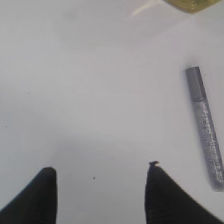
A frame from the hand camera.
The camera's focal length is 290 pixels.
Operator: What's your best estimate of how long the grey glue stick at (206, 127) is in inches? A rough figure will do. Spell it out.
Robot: Five inches
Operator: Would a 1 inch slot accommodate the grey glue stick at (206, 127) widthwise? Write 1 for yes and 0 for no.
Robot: 1
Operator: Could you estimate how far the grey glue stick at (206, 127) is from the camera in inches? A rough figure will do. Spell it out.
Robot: Eleven inches
